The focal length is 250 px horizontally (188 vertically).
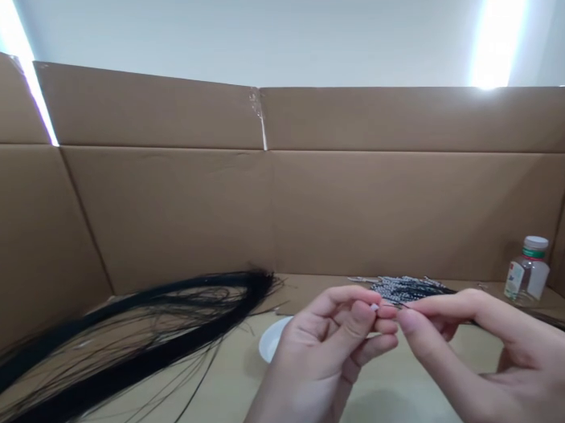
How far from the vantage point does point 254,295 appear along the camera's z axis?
0.656m

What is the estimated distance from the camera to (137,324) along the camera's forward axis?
61.1cm

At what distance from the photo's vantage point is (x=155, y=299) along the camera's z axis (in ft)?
2.311

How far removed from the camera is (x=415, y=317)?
133 millimetres

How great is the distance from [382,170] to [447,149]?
6.73 inches

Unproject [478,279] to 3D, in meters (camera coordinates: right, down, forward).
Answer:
(0.517, 0.251, 0.575)

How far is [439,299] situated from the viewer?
5.04 inches

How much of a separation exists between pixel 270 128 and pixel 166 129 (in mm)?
216

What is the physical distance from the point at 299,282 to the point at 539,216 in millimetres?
651

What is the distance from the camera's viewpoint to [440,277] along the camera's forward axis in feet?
2.000

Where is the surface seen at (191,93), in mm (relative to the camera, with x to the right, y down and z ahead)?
(-181, -332, 592)

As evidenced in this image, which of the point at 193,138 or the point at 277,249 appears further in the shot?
the point at 277,249

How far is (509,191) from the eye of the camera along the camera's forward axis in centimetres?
48.2

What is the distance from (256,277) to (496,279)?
0.641 metres

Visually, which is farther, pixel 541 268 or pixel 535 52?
pixel 535 52

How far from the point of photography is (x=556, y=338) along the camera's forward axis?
93 mm

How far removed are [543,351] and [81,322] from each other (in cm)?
78.8

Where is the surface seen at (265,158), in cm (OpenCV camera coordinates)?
(-3.7, -17.2, 64.0)

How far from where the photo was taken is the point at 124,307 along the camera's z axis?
69.6cm

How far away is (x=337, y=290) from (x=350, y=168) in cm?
48.6
